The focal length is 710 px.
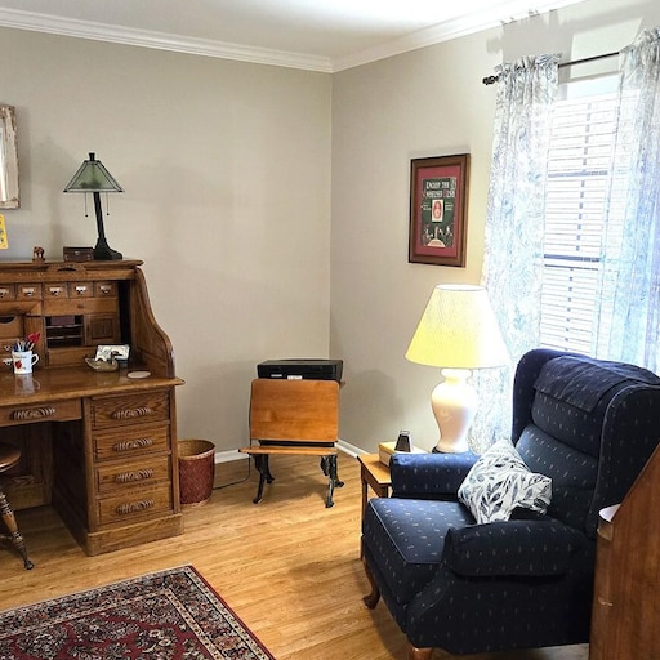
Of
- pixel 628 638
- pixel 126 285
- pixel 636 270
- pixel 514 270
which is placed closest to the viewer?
pixel 628 638

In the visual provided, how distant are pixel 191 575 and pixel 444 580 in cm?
130

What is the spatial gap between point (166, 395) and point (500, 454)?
61.2 inches

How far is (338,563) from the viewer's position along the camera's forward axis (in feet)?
10.3

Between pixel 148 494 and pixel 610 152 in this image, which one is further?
pixel 148 494

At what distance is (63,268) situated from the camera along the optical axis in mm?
3447

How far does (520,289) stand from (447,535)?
4.44 feet

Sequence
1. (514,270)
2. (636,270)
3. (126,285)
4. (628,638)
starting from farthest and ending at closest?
1. (126,285)
2. (514,270)
3. (636,270)
4. (628,638)

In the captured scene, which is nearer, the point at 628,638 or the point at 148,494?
the point at 628,638

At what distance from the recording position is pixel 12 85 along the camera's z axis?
355 cm

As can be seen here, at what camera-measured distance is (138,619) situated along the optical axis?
8.71ft

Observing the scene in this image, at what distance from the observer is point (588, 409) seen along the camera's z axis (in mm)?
2366

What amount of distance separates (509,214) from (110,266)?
6.38 ft

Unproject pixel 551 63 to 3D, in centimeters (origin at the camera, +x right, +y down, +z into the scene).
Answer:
(91, -109, 297)

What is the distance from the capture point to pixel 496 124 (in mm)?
3186

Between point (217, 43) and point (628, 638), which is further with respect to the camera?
point (217, 43)

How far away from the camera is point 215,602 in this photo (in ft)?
9.12

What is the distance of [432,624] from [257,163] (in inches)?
117

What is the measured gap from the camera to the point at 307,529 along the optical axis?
3.48 meters

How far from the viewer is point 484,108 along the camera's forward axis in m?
3.40

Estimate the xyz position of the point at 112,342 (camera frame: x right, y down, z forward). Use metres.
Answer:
(-1.14, 0.07, 3.74)

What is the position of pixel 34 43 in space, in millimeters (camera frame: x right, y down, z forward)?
(-1461, -1416, 3576)

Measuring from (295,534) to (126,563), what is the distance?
793mm
